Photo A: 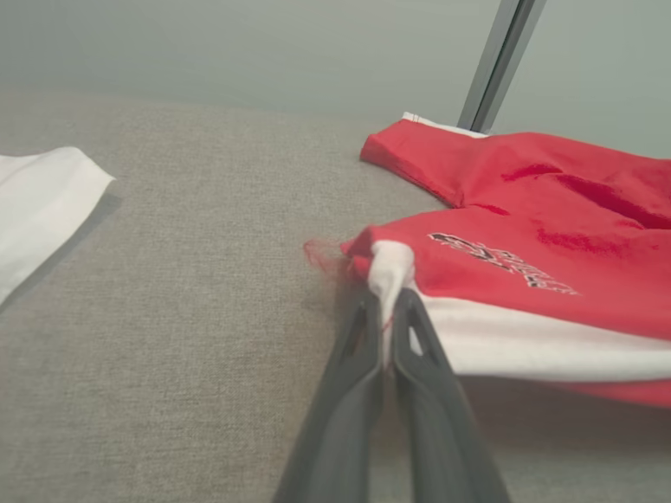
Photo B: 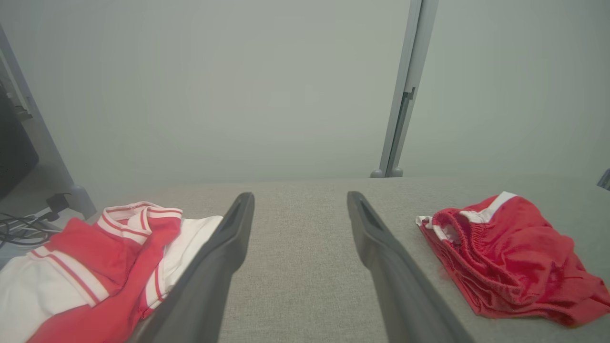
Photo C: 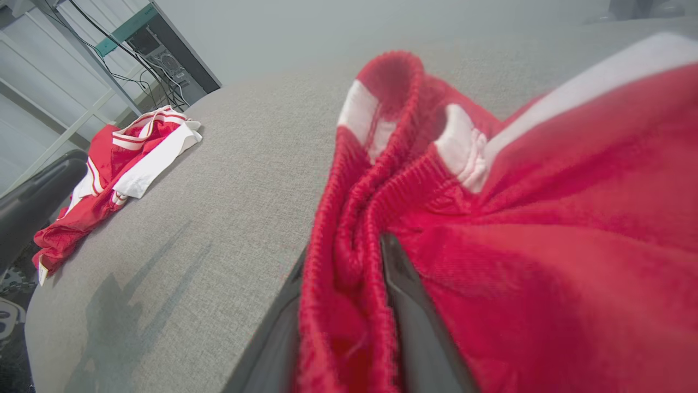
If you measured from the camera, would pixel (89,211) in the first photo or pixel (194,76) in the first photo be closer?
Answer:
pixel (89,211) in the first photo
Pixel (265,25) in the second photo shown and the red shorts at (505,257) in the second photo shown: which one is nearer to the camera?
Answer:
red shorts at (505,257) in the second photo shown
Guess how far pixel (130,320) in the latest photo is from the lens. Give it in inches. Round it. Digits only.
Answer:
7
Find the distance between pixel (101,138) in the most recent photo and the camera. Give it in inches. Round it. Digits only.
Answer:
14
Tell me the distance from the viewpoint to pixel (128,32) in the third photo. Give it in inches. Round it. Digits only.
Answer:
43
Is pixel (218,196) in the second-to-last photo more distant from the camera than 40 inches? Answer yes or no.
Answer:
No
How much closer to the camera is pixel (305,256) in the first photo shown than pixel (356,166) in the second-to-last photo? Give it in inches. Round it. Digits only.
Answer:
21
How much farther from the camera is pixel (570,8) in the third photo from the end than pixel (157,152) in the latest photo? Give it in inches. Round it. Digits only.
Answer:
10
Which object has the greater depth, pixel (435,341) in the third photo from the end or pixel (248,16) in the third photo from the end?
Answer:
pixel (248,16) in the third photo from the end
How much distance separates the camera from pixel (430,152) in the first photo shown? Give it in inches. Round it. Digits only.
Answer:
12
